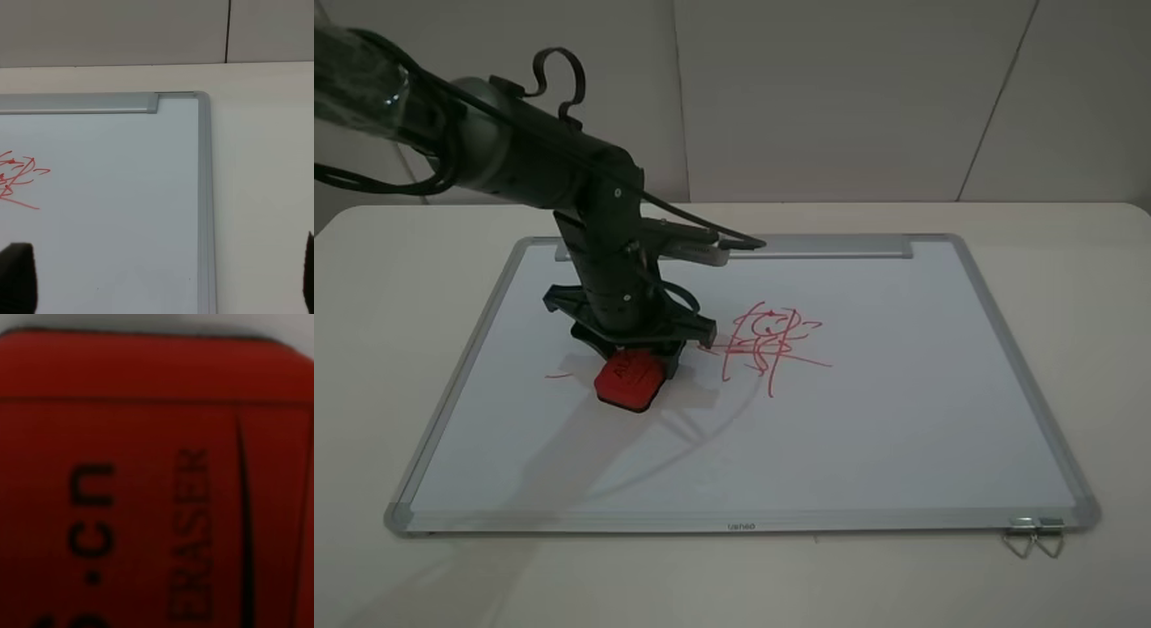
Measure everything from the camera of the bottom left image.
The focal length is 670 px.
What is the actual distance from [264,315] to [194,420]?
0.026m

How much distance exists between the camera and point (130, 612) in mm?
95

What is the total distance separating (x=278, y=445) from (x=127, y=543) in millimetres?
24

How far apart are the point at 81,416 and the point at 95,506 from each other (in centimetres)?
1.2

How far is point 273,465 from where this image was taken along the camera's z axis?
9.2 centimetres

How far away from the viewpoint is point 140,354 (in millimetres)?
91

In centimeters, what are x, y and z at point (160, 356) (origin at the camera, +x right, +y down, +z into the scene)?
(0.0, -1.5, 9.1)

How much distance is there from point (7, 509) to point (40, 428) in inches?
0.47

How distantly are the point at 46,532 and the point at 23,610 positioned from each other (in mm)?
12

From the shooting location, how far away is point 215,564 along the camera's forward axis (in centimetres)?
9.5

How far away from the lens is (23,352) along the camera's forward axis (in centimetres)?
8.8

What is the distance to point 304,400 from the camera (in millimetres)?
90

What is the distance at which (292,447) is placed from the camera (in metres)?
0.091

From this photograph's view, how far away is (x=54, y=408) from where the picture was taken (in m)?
0.087

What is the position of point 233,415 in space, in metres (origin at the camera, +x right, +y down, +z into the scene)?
(0.010, -0.007, 0.089)

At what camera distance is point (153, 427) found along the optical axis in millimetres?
89

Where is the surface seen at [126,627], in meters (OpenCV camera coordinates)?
(-0.004, 0.022, 0.096)
